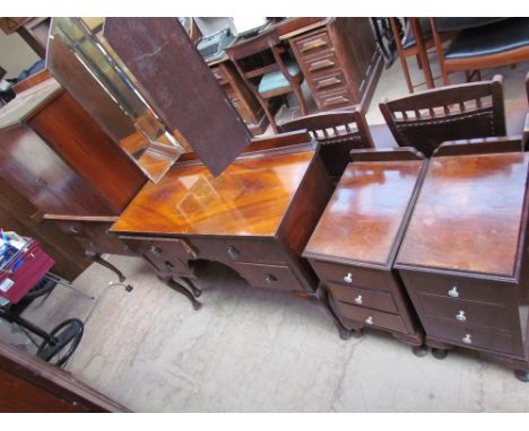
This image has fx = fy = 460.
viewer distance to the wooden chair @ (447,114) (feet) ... 5.6
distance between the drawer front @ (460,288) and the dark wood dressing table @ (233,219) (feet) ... 2.9
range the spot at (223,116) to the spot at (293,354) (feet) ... 3.8
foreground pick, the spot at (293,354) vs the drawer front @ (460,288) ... drawer front @ (460,288)
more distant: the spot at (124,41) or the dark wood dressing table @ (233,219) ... dark wood dressing table @ (233,219)
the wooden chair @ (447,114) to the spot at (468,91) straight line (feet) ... 0.4
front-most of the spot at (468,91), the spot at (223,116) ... spot at (468,91)
